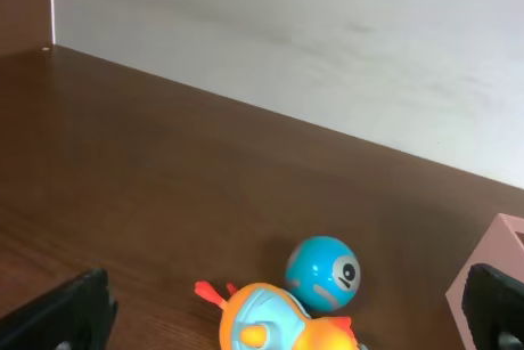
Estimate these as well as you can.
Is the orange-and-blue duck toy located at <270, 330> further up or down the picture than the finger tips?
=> down
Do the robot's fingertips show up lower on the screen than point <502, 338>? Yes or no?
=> no
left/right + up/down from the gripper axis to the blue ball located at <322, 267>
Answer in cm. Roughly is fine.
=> right 2 centimetres and down 12 centimetres
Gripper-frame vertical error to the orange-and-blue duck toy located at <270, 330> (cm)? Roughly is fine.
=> down 12 centimetres
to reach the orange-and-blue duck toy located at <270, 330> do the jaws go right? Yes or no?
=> no
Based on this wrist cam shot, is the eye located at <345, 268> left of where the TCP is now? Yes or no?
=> no
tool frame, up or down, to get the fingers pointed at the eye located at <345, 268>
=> down
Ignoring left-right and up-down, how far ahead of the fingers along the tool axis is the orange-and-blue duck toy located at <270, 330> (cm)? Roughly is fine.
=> about 8 centimetres
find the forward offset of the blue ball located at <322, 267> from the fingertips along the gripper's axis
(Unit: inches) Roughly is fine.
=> about 6 inches
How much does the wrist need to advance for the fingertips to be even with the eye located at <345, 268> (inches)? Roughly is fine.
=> about 6 inches
